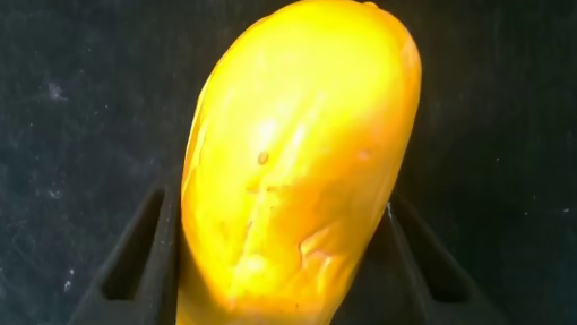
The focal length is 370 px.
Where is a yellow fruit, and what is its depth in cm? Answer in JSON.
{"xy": [309, 97], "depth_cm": 8.3}
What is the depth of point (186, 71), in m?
0.116
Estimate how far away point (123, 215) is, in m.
0.132
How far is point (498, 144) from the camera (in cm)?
12.0
